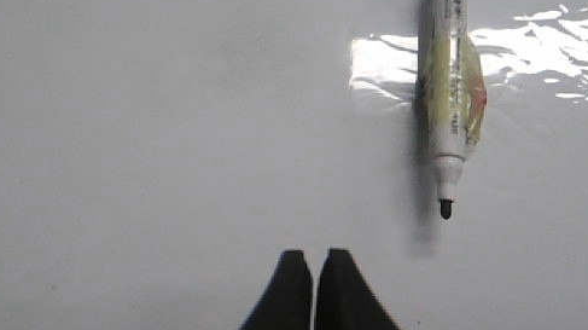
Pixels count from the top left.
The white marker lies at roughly 258 millimetres from the camera.
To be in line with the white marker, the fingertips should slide 63 millimetres right.
